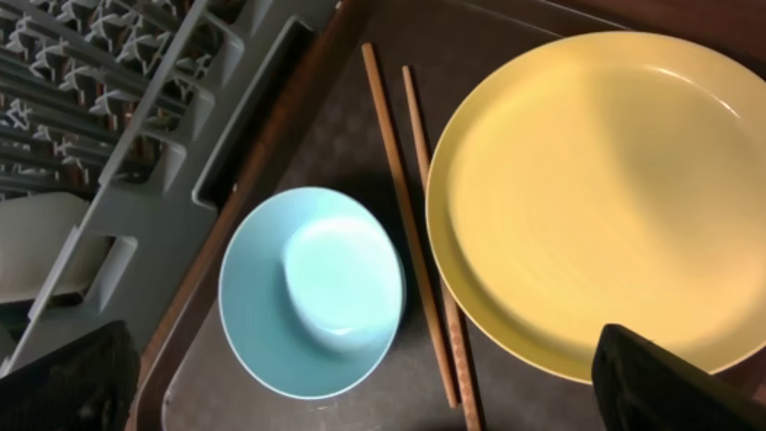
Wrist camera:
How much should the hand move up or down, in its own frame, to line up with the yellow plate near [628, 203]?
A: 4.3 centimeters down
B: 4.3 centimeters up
A: 4.3 centimeters down
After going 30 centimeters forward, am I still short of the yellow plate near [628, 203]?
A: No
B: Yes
A: No
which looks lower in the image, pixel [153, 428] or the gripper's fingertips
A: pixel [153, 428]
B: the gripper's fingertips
A: pixel [153, 428]
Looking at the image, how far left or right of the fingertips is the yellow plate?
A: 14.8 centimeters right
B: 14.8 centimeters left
A: 14.8 centimeters right
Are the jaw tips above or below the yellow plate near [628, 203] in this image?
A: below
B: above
A: below
